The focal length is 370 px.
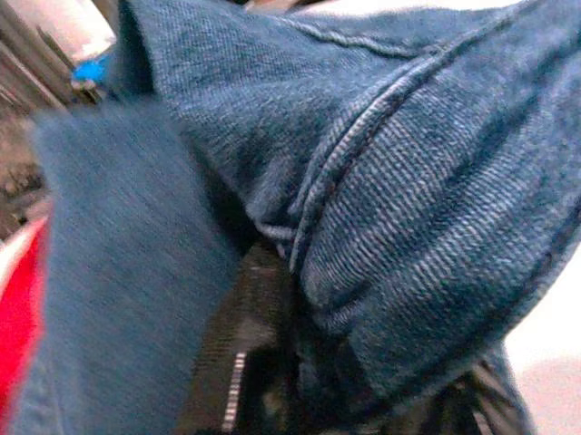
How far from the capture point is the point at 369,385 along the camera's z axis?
0.07 m

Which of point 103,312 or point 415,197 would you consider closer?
point 415,197

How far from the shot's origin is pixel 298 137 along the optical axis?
7.2cm

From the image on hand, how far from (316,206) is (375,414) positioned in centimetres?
4.0

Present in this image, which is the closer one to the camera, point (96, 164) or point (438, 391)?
point (438, 391)

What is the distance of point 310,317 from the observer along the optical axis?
0.07 m

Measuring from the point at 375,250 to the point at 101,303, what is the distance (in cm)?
7.1

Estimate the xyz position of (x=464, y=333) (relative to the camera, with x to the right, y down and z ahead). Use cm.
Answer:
(2.9, 1.9, 5.9)

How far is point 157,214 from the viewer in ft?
0.32

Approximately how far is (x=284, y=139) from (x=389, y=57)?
36 millimetres

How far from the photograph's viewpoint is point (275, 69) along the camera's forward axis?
82 millimetres

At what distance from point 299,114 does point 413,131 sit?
22 millimetres

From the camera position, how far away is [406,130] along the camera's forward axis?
63mm

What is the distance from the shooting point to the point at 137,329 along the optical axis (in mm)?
89

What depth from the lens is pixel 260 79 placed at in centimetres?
8.1

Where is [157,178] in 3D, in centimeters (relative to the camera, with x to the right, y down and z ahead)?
(-3.7, -1.1, 10.1)

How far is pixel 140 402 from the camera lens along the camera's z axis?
0.278 feet

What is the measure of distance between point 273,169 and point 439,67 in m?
0.04

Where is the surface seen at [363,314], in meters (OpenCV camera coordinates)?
(0.014, 0.018, 0.067)

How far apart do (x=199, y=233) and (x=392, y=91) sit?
5.8cm
